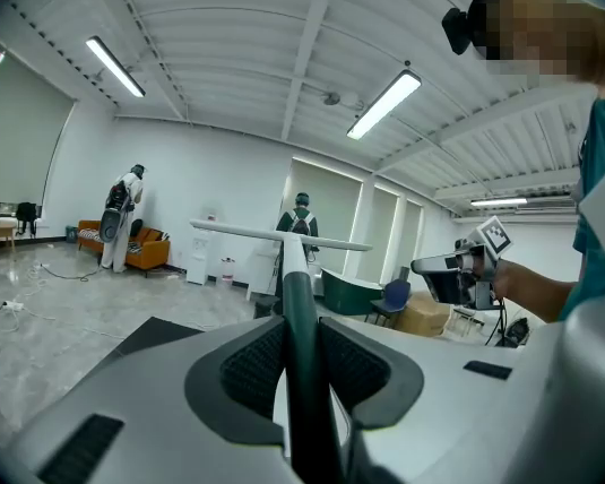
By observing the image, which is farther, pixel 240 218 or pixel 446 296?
pixel 240 218

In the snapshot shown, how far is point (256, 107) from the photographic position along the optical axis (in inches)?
88.09

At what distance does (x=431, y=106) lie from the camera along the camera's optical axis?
4.529ft

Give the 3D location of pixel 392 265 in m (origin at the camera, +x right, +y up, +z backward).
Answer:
(2.080, -0.552, -3.645)

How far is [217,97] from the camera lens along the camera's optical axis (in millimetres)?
2046

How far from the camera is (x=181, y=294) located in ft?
6.99

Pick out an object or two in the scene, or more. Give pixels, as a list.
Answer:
- dark handle (295, 329)
- white blade (264, 233)

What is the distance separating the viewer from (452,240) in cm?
400.4

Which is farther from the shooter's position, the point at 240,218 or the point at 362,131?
the point at 240,218

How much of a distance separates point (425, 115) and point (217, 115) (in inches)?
132.45

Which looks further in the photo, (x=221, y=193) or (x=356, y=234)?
(x=356, y=234)

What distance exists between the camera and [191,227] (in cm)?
280.8

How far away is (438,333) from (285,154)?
4.25 meters

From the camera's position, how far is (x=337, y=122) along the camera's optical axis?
227.6 cm

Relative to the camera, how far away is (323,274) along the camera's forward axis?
3.03 metres

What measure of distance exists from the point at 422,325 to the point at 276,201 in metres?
3.18

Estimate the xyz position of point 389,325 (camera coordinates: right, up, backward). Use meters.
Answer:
(1.458, -1.423, -2.553)

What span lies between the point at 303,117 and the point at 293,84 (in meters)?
0.86
